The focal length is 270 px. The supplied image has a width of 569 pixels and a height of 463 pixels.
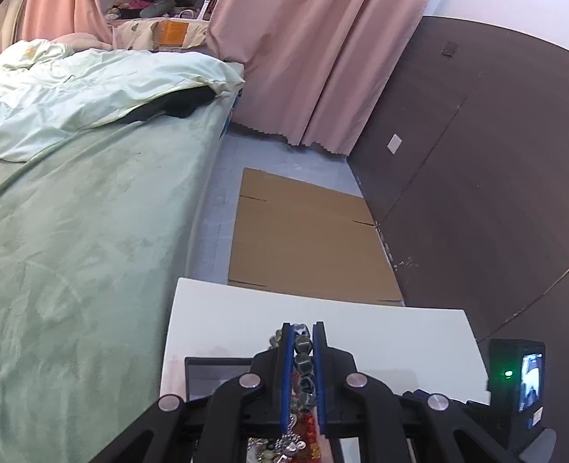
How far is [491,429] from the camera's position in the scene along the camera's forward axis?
101 millimetres

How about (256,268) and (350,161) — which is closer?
(256,268)

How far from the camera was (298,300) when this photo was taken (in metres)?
0.300

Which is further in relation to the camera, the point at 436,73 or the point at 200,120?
the point at 436,73

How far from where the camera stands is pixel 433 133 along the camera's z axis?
0.986 meters

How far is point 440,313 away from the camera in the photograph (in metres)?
0.353

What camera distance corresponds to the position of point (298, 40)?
1133mm

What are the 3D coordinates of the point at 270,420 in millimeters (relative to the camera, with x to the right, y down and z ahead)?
(-5, 53, 61)

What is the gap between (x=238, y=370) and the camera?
184 millimetres

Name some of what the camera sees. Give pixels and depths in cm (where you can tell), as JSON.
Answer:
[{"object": "green sheet", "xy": [66, 247]}, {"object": "dark wall panel", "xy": [519, 182], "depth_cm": 56.1}, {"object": "dark green bead bracelet", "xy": [304, 365]}, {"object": "white table", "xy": [389, 333], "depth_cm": 30.2}]

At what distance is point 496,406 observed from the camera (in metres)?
0.109

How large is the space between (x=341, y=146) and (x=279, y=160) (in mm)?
450

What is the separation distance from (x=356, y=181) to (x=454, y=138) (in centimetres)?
78.0

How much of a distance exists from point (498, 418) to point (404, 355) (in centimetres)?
18.3

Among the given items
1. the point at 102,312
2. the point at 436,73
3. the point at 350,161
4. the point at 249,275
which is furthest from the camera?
the point at 350,161

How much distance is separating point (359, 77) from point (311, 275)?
116.8 centimetres

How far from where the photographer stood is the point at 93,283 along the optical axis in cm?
22.8

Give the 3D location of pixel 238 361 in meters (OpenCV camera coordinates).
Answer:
(-0.035, 0.094, 0.176)
